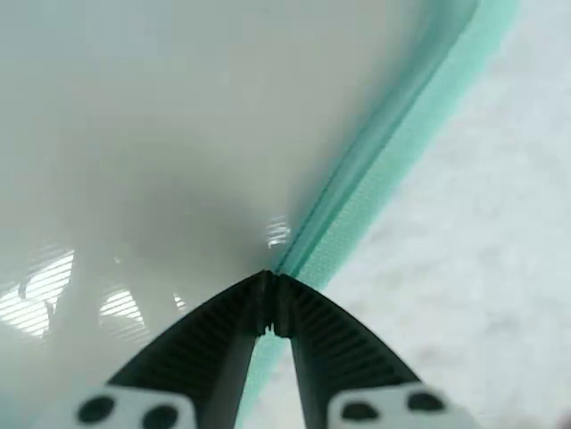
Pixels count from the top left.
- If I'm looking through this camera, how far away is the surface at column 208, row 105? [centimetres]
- Somewhere near 11.6 cm.
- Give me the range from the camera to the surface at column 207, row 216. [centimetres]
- It's about 12.9 cm away.
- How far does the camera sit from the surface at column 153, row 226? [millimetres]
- Roughly 129 mm.
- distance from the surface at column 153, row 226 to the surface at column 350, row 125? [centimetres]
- 7.0 cm
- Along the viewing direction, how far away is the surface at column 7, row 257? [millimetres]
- Around 131 mm.
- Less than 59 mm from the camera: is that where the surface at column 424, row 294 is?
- no
